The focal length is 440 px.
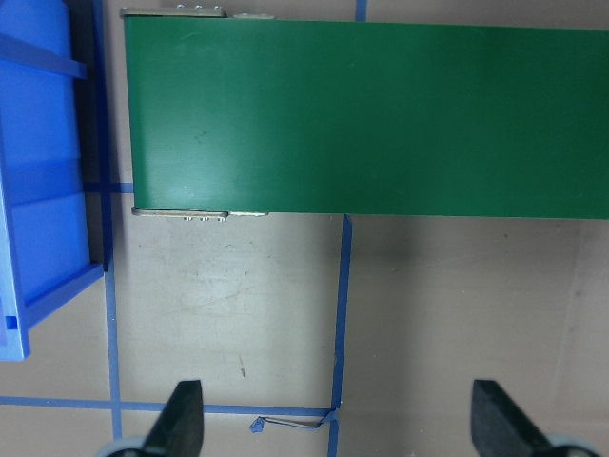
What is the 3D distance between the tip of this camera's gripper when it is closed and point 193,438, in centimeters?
5.4

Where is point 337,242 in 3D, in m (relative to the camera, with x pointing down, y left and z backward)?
(0.012, -0.031, -0.446)

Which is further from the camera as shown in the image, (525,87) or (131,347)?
(131,347)

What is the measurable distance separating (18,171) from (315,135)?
0.224 m

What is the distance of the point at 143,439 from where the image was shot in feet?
1.606

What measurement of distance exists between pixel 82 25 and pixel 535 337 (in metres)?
0.544

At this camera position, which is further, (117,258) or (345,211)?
(117,258)

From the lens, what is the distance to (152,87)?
348 millimetres

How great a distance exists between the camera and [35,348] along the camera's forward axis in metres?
0.466

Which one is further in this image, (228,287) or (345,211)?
(228,287)

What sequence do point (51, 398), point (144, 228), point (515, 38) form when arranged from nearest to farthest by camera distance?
1. point (515, 38)
2. point (144, 228)
3. point (51, 398)

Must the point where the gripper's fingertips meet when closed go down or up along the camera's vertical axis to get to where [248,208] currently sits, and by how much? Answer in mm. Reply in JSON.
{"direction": "up", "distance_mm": 76}

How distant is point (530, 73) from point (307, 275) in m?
0.267

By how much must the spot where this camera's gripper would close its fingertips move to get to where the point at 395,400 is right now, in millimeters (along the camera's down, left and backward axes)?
(128, -84, -322)

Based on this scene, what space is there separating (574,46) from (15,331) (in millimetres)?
473

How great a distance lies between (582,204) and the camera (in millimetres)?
371

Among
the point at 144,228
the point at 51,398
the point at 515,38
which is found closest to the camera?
the point at 515,38

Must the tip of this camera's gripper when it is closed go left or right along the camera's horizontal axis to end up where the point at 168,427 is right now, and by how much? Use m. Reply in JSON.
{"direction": "left", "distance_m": 0.049}

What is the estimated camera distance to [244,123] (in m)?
0.355

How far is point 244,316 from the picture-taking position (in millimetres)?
462

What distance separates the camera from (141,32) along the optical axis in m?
0.339

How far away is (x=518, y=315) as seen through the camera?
464 mm

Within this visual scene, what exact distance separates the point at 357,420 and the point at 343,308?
0.131 meters

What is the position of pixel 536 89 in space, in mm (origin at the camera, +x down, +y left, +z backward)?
(-113, -184, -353)

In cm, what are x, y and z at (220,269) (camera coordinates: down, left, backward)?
(4.0, 8.9, -45.1)

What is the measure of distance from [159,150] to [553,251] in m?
0.392

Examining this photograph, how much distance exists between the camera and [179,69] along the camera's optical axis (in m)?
0.346
